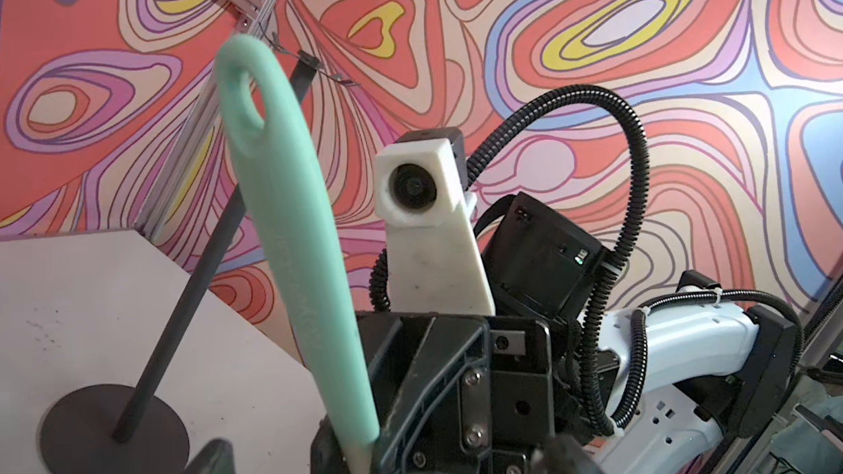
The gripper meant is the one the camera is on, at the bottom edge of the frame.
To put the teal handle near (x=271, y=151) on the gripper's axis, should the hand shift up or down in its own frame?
Up.
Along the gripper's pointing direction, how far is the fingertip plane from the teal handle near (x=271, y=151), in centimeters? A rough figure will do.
~3 centimeters.
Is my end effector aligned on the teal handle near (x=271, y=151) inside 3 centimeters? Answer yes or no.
No.
